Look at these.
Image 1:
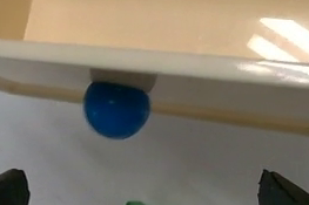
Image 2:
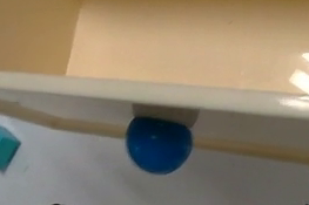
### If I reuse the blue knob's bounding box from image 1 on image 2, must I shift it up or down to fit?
down

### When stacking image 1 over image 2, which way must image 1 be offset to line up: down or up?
down

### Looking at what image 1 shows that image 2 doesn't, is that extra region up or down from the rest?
down

